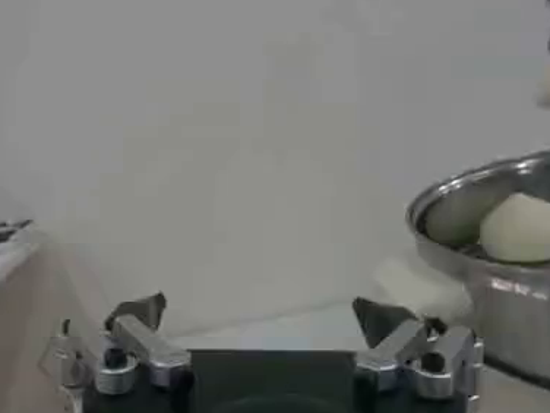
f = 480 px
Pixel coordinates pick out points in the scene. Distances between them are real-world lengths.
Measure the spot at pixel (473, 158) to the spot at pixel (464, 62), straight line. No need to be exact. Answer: 5 in.
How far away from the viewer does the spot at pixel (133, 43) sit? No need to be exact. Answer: 26 in.
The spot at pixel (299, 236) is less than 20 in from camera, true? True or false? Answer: False.
